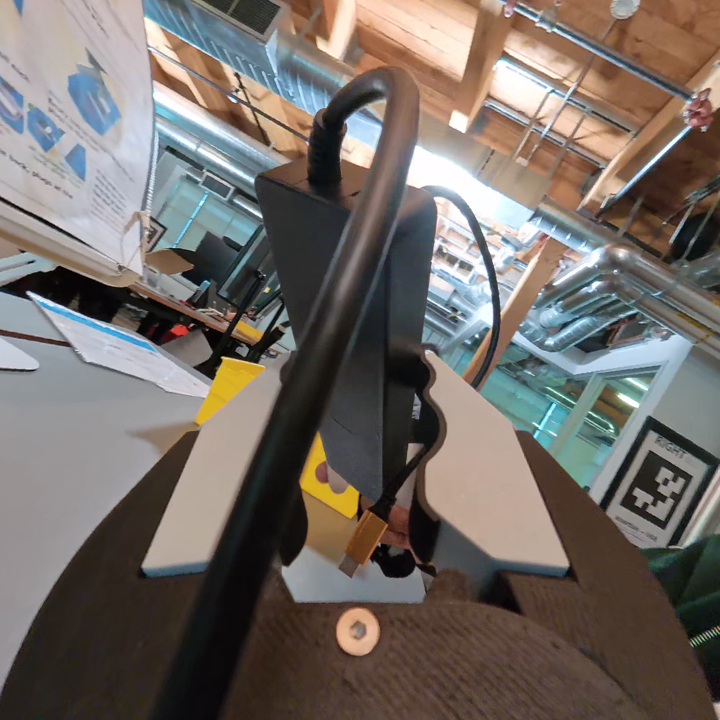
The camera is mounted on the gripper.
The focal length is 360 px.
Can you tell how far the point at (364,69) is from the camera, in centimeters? 344.1 cm
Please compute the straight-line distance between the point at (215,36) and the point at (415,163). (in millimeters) 1767 mm
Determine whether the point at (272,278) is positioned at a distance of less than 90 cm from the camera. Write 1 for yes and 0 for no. 0
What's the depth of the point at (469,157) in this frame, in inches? 107.1 in
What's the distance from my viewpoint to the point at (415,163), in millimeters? 2926 mm
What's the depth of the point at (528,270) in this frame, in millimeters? 3211 mm
